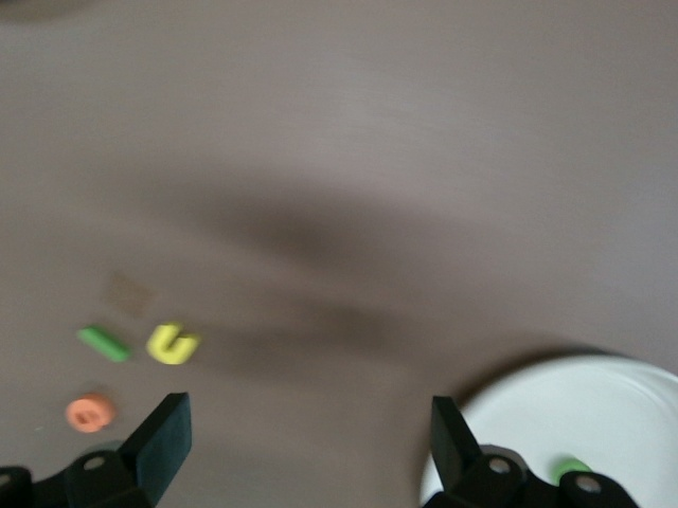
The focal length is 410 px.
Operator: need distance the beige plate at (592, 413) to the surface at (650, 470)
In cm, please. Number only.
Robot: 6.2
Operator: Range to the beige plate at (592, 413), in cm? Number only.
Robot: 27.0
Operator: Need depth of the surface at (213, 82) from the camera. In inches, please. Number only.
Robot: 9.3
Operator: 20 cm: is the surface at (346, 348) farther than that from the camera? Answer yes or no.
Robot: yes
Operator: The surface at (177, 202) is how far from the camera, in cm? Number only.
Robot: 25.2
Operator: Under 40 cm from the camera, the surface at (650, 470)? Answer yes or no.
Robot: yes
